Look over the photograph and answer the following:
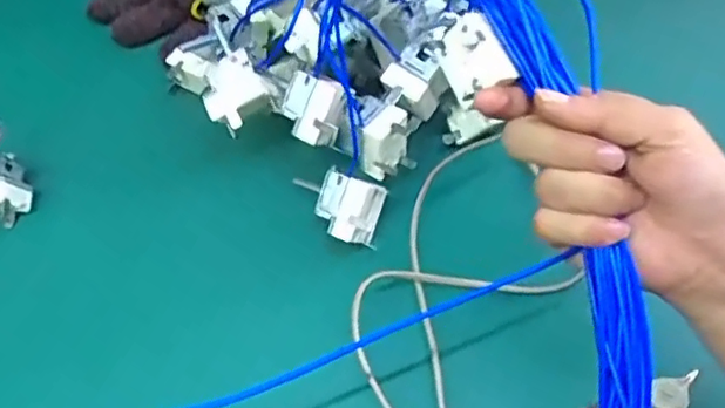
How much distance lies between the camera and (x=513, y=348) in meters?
0.395

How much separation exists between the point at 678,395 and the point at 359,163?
8.37 inches

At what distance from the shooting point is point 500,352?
39.4cm

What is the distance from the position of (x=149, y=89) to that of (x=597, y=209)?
0.333m

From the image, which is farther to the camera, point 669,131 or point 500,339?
point 500,339

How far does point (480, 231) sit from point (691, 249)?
0.515ft

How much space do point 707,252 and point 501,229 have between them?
159 millimetres

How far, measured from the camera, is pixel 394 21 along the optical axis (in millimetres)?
418

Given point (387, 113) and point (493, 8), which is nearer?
point (493, 8)

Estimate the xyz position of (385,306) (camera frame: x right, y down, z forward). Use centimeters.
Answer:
(1.3, 5.8, 39.5)

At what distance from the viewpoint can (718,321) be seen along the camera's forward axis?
0.302m

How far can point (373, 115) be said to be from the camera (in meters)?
0.406

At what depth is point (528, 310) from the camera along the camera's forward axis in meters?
0.396

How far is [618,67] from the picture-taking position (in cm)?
84.4

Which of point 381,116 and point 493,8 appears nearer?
point 493,8

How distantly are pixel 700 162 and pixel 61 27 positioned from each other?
0.447 metres

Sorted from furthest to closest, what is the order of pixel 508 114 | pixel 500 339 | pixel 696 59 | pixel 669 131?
1. pixel 696 59
2. pixel 500 339
3. pixel 508 114
4. pixel 669 131

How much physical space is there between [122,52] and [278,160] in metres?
0.154

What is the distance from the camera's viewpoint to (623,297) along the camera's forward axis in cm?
29.0

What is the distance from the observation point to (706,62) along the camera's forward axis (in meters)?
0.801

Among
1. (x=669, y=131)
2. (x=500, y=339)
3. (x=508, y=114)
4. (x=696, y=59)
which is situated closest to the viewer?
(x=669, y=131)

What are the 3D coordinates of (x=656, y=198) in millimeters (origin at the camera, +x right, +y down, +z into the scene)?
(121, -2, 287)

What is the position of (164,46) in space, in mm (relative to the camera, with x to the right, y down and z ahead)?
(-142, -114, 502)
